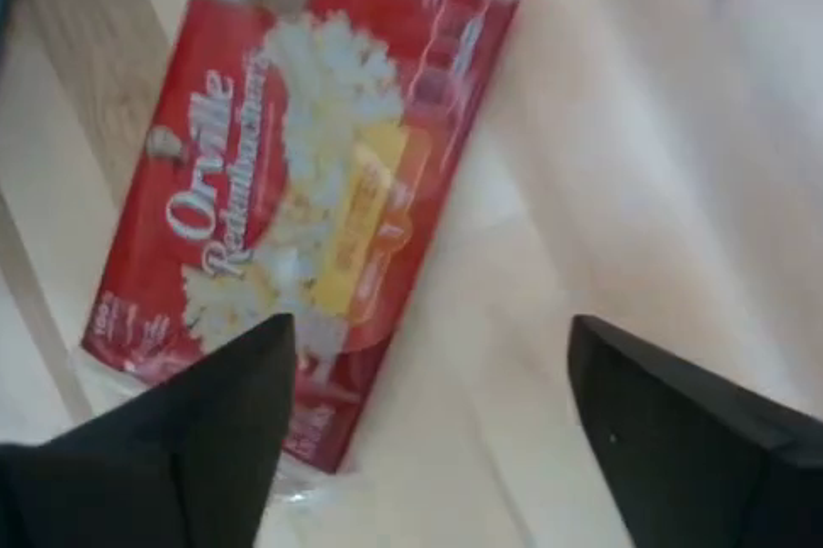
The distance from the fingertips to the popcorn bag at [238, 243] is 91 millimeters.
